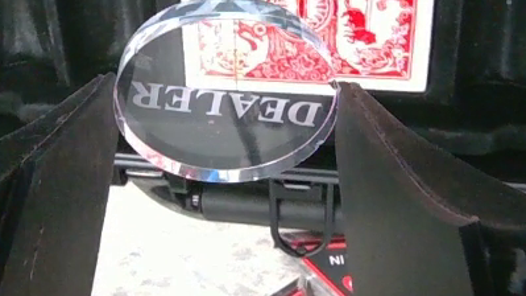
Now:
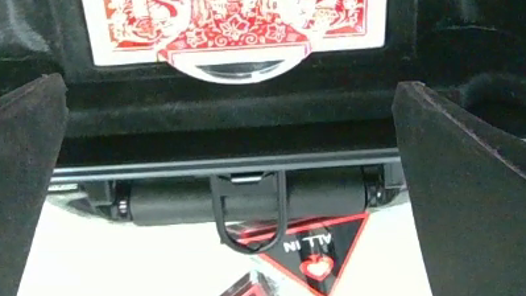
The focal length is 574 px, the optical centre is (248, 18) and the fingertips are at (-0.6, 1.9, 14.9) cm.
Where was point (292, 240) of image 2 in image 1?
[337, 254]
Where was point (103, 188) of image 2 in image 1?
[181, 179]
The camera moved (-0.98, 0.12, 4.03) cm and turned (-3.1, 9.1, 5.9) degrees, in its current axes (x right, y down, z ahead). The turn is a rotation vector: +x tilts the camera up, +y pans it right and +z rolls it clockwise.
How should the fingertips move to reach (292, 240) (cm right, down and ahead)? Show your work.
In image 1: (337, 254)
Lens distortion: small
With the camera's turn undone = (337, 254) rotated by (3.1, -9.1, -5.9) degrees = (266, 210)
Parallax in y = 210 - 240 = -30 px
Pixels from centre = 210 - 18 = 192 px
Depth = (focal length × move down - pixels from centre × move ahead) / parallax = (574 × 0.12 - 192 × 4.03) / (-30) = (68.88 - 773.76) / (-30) = -704.88 / (-30) = 23.5 cm
Right of the camera = (x - centre x) × depth / focal length = (292 - 248) × 23.5 / 574 = 1.8 cm
Down from the camera = (y - centre y) × depth / focal length = (240 - 18) × 23.5 / 574 = 9.1 cm
Offset = (right, down, depth) - fingertips = (1.8, 9.1, 23.5) - (-0.6, 1.9, 14.9) = (2.4, 7.2, 8.6) cm
If I closed now, would that point be between the fingertips? no
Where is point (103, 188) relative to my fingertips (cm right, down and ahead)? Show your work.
In image 1: (181, 179)
Lens distortion: small
With the camera's turn undone = (181, 179) rotated by (3.1, -9.1, -5.9) degrees = (104, 161)
Parallax in y = 161 - 188 = -27 px
Pixels from centre = 161 - 18 = 143 px
Depth = (focal length × move down - pixels from centre × move ahead) / parallax = (574 × 0.12 - 143 × 4.03) / (-27) = (68.88 - 576.29) / (-27) = -507.41 / (-27) = 18.8 cm
Right of the camera = (x - centre x) × depth / focal length = (103 - 248) × 18.8 / 574 = -4.7 cm
Down from the camera = (y - centre y) × depth / focal length = (188 - 18) × 18.8 / 574 = 5.6 cm
Offset = (right, down, depth) - fingertips = (-4.7, 5.6, 18.8) - (-0.6, 1.9, 14.9) = (-4.1, 3.7, 3.9) cm
If I closed now, would that point be between the fingertips? no
